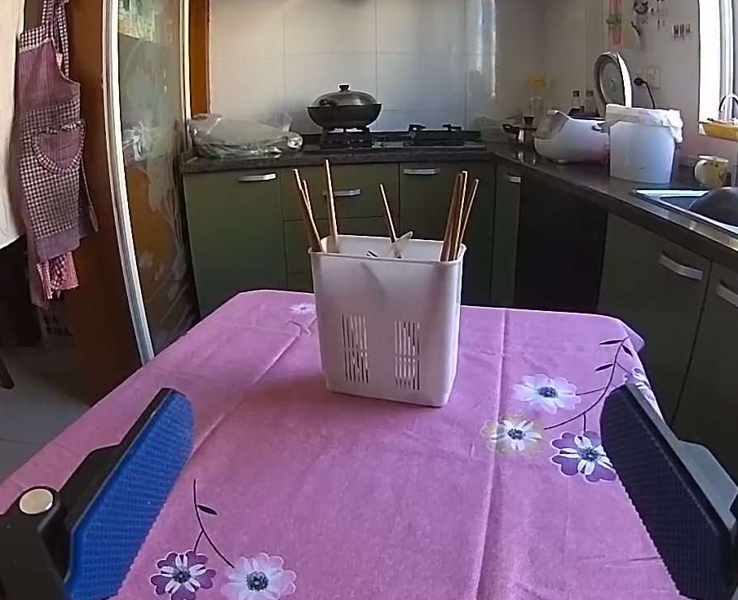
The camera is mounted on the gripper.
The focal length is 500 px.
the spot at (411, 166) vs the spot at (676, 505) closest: The spot at (676, 505)
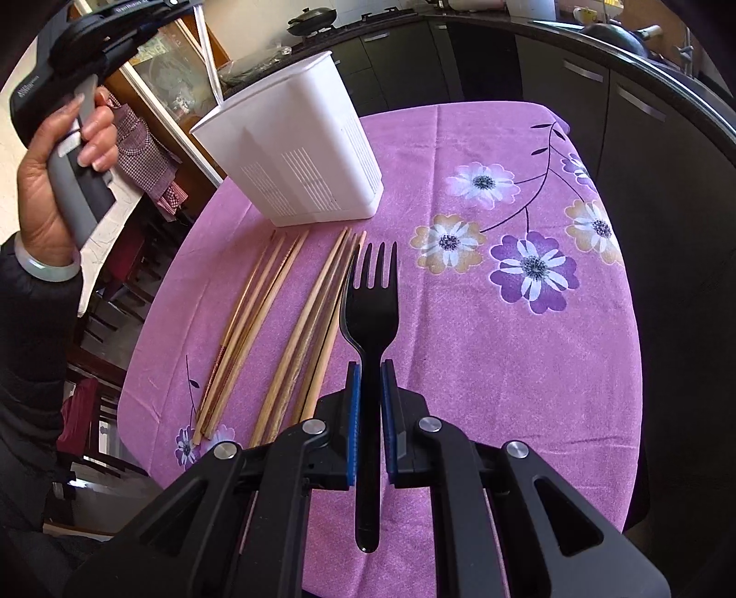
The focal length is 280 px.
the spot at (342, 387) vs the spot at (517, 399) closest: The spot at (517, 399)
